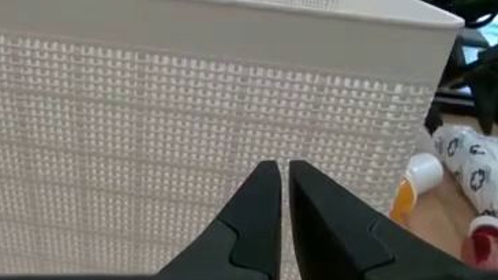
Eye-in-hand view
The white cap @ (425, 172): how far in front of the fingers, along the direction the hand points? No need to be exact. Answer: Roughly 313 mm.
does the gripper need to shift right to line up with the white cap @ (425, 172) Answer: Yes.
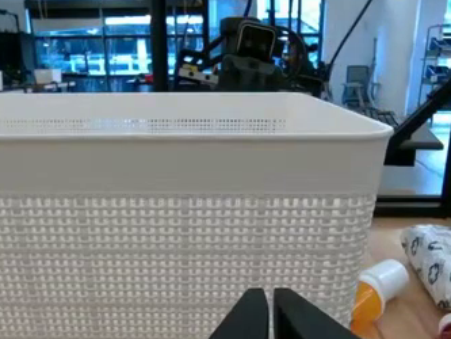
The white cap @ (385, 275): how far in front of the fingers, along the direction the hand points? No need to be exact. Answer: Roughly 325 mm.
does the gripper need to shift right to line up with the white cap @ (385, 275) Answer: Yes.
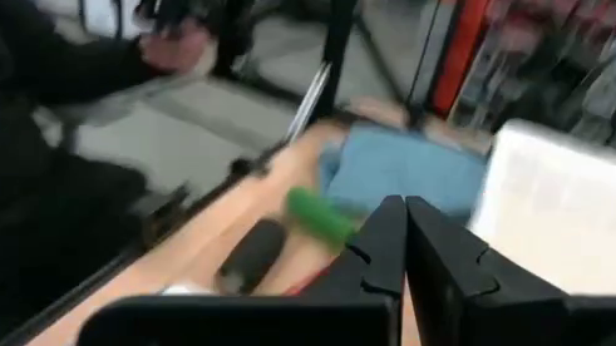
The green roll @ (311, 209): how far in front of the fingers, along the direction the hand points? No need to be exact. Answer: Roughly 359 mm.
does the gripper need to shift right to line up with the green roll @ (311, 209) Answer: No.
